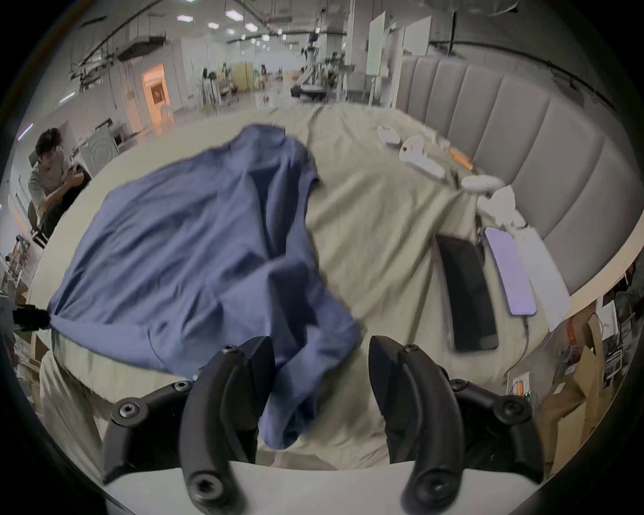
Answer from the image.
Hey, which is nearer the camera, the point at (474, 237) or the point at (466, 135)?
point at (474, 237)

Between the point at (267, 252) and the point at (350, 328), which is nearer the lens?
point at (350, 328)

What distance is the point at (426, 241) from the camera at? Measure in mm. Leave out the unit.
228

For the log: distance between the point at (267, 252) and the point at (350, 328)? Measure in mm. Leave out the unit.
112

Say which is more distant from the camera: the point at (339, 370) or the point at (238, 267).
point at (238, 267)

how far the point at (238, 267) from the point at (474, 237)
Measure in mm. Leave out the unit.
337

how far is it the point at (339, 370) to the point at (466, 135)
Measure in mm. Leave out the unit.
706

